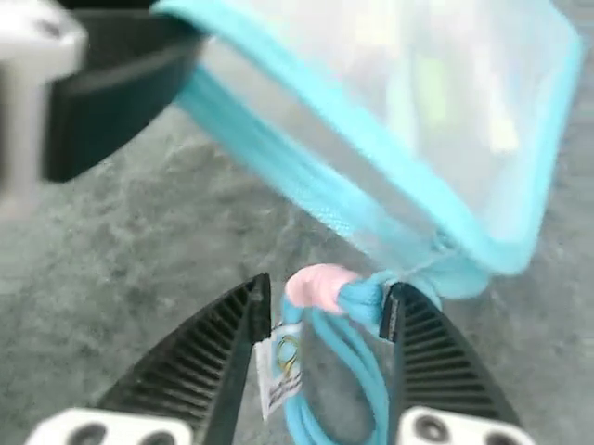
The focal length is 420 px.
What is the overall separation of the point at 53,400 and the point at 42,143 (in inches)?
5.33

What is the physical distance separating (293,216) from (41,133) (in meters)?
0.130

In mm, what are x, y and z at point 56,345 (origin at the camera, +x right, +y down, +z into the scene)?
(-105, 52, 176)

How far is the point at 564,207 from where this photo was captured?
229 mm

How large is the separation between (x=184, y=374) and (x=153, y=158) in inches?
5.49

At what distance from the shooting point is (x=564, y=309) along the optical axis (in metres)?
0.201

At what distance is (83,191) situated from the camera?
195 mm

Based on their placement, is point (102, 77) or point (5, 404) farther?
point (5, 404)

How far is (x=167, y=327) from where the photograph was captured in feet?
0.597

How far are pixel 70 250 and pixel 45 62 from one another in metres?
0.134

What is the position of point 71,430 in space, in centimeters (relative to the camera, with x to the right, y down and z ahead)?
(-3.9, 3.5, 6.9)

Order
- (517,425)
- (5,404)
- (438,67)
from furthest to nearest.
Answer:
1. (438,67)
2. (5,404)
3. (517,425)

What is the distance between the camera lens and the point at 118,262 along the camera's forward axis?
188mm

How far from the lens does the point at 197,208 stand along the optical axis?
0.652 feet

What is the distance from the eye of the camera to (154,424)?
73mm

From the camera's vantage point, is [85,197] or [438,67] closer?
[85,197]

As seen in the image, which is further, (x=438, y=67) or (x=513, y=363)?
(x=438, y=67)

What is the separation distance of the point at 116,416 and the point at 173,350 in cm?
2.2

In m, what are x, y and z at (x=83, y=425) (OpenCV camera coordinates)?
(-0.037, 0.034, 0.071)

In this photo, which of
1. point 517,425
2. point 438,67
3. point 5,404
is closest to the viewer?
point 517,425

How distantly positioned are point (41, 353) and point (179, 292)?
60 mm

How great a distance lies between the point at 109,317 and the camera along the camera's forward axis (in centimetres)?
18.1

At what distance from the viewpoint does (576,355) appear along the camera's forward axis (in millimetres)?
195
